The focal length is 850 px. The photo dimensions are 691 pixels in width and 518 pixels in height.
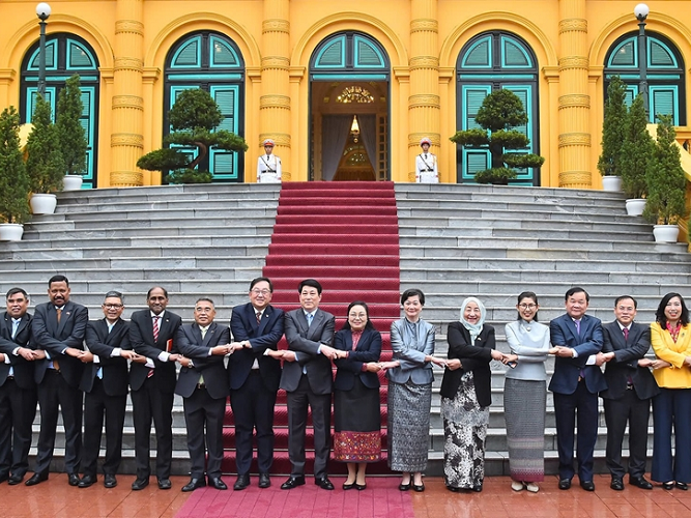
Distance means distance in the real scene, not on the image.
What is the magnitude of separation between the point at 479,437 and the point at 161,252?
6.52 meters

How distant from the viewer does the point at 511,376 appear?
751 centimetres

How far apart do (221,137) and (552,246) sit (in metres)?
7.90

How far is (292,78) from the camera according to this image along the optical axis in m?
19.9

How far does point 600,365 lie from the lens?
751 centimetres

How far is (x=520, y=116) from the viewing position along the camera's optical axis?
17703 millimetres

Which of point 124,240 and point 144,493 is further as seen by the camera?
point 124,240

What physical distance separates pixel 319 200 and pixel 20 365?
7170 mm

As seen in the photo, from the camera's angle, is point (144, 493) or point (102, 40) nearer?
point (144, 493)

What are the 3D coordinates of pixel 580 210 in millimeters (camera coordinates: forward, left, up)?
(13905, -3863, 791)

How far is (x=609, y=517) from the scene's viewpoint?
6.60m

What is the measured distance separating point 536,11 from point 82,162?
1111 cm

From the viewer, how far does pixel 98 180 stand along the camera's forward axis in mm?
20041

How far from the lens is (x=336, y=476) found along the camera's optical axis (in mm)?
7844

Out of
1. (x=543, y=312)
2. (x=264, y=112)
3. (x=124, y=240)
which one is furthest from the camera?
(x=264, y=112)

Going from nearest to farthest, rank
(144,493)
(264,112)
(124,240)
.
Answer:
(144,493), (124,240), (264,112)

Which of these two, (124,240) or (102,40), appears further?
(102,40)

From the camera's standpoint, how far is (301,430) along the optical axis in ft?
25.0

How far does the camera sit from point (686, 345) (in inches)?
295

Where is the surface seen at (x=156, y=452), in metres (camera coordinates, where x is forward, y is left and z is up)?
(7.71, 1.71, -1.76)

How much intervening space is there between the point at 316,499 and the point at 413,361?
1435 mm

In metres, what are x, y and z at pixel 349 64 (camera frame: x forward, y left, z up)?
(20.11, -0.10, 4.61)

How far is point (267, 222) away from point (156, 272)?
7.50 ft
